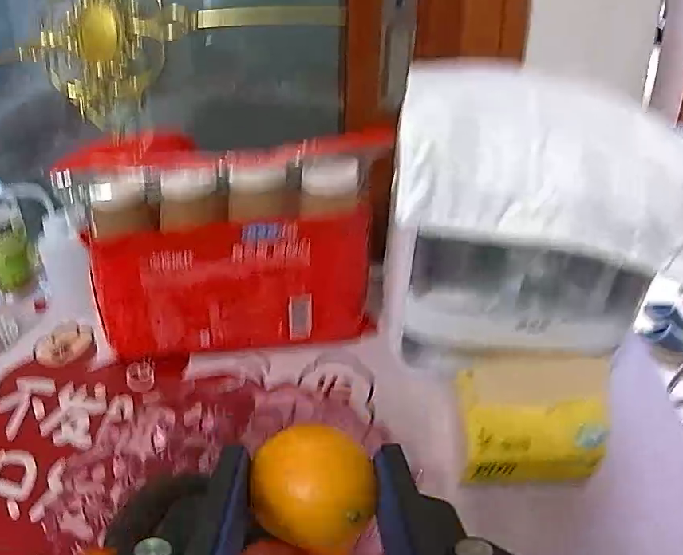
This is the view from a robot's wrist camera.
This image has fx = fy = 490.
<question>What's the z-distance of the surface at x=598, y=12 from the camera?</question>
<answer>Roughly 0.41 m.</answer>
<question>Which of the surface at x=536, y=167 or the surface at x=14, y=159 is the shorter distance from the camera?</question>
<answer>The surface at x=536, y=167, it seems.</answer>
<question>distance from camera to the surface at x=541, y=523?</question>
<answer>Somewhere near 0.35 m.</answer>
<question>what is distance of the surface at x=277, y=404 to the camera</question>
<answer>The camera is 0.43 m from the surface at x=277, y=404.</answer>
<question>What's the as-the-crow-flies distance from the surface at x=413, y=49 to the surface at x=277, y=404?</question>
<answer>Best guess: 0.39 m.</answer>
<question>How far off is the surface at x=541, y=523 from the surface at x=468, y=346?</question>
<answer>Estimated: 0.17 m.</answer>
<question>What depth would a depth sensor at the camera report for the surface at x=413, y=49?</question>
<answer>Looks like 0.47 m.</answer>
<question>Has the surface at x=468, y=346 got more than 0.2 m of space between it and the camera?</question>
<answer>yep</answer>
